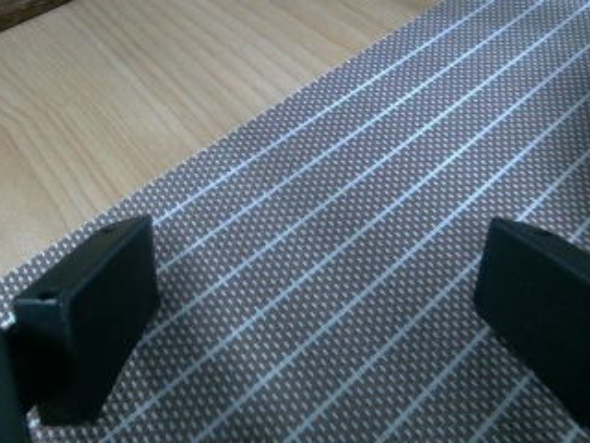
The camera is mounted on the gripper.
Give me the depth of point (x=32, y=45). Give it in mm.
142 mm.
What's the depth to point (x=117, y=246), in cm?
7.2 cm.
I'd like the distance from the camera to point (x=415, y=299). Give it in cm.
10.2 cm.
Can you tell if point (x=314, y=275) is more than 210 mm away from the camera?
No.
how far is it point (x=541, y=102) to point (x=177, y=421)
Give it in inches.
5.7 in.
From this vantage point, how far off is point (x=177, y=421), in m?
0.087 m.
